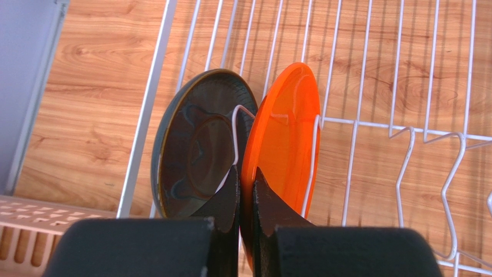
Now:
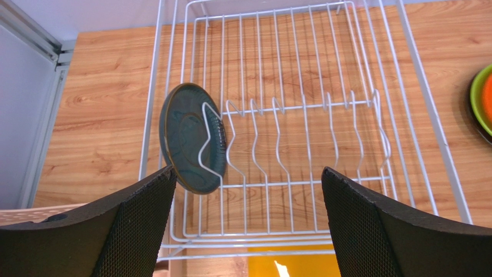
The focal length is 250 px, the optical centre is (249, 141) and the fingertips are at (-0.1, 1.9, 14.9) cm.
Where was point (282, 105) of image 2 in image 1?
[357, 117]
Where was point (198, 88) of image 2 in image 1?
[234, 78]
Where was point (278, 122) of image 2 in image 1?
[343, 140]
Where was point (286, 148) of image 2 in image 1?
[347, 179]
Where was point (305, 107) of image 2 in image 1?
[391, 129]
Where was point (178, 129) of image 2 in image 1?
[191, 136]
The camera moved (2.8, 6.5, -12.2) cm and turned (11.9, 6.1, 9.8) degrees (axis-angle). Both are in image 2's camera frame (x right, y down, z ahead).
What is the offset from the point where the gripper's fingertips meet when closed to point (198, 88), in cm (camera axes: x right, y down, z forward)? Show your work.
Same point in image 1: (234, 78)
Lens distortion: small
With the camera's turn undone = (234, 78) rotated by (-11.9, -6.1, -9.8) degrees = (202, 136)
Parallax in y = 136 - 88 = 48 px
Pixels from centre = 136 - 141 = -5 px
Depth = (focal length * move down - pixels from centre * move ahead) / parallax = (250 * 6.5 - (-5) * (-12.2)) / 48 = (1625 - 61) / 48 = 1564 / 48 = 32.6 cm
Right of the camera = (x - centre x) * depth / focal length = (198 - 249) * 32.6 / 250 = -6.7 cm
Down from the camera = (y - centre y) * depth / focal length = (88 - 141) * 32.6 / 250 = -6.9 cm
Offset = (right, down, depth) - fingertips = (-6.7, -6.9, 32.6) - (-0.1, 1.9, 14.9) = (-6.6, -8.8, 17.7) cm
Would the fingertips close on that exact spot? no
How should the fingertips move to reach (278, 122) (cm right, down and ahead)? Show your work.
Same point in image 1: (343, 140)
Lens distortion: small
With the camera's turn undone = (343, 140) rotated by (-11.9, -6.1, -9.8) degrees = (318, 178)
Parallax in y = 178 - 122 = 56 px
Pixels from centre = 178 - 141 = 37 px
Depth = (focal length * move down - pixels from centre * move ahead) / parallax = (250 * 6.5 - 37 * (-12.2)) / 56 = (1625 - (-451.4)) / 56 = 2076.4 / 56 = 37.1 cm
Right of the camera = (x - centre x) * depth / focal length = (278 - 249) * 37.1 / 250 = 4.3 cm
Down from the camera = (y - centre y) * depth / focal length = (122 - 141) * 37.1 / 250 = -2.8 cm
Offset = (right, down, depth) - fingertips = (4.3, -2.8, 37.1) - (-0.1, 1.9, 14.9) = (4.4, -4.7, 22.2) cm
Would the fingertips close on that exact spot? no
